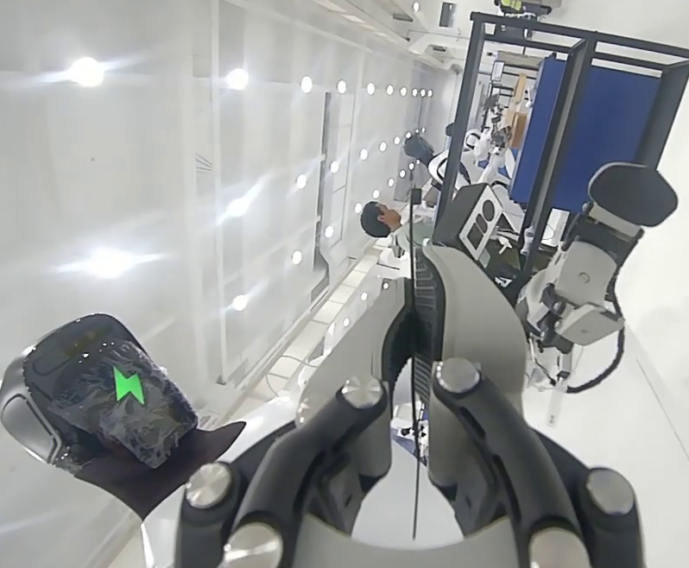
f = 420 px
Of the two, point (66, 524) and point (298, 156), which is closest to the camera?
point (66, 524)

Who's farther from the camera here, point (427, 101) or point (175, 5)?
point (427, 101)

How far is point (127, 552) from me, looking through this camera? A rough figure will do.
4.3 metres

